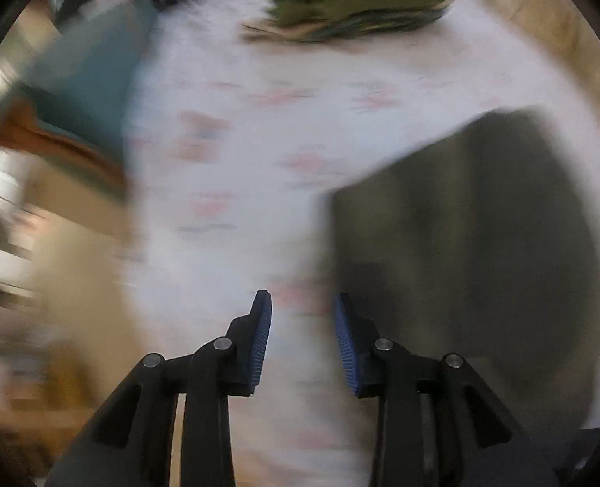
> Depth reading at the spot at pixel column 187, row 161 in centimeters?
Around 18.6 cm.
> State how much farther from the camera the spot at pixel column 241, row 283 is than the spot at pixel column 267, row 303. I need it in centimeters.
Around 4.8 cm, I think.
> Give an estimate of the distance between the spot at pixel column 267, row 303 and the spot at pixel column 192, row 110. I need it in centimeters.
Somewhere around 19.7 cm.
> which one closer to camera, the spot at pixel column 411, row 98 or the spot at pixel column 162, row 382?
The spot at pixel column 162, row 382 is the nearer one.
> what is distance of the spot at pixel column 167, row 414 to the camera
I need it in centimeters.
Estimated at 5.0 cm.
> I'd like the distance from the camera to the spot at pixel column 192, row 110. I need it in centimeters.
It's about 19.0 cm away.
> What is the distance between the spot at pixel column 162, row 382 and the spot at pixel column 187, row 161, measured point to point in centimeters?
About 18.3 cm.
